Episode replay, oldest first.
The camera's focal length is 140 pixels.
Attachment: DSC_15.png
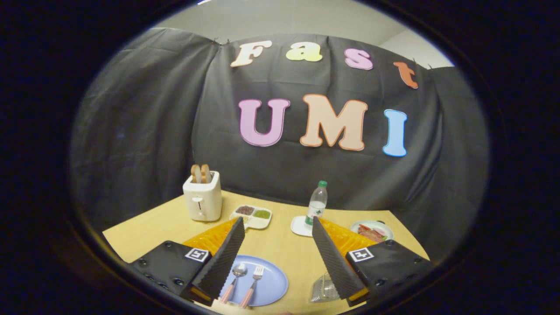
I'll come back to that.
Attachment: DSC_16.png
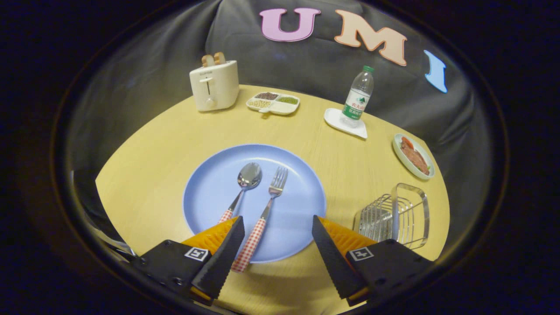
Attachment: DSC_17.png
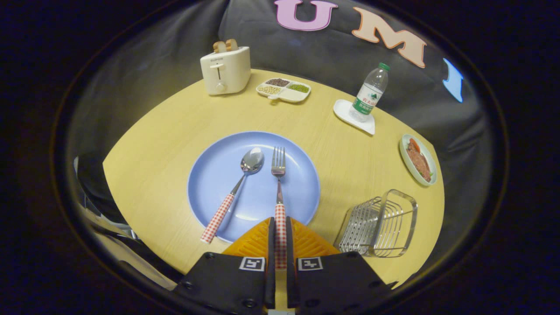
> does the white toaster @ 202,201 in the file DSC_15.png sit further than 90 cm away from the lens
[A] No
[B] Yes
A
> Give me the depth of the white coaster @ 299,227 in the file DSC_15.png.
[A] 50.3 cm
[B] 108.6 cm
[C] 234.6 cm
A
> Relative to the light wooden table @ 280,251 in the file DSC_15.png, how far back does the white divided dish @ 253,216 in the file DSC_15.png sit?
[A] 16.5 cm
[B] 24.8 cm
A
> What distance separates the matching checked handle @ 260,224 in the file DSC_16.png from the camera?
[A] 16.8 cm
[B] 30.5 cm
A
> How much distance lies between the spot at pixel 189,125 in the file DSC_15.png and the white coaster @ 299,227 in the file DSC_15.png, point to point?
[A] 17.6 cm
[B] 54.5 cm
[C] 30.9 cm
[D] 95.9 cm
D
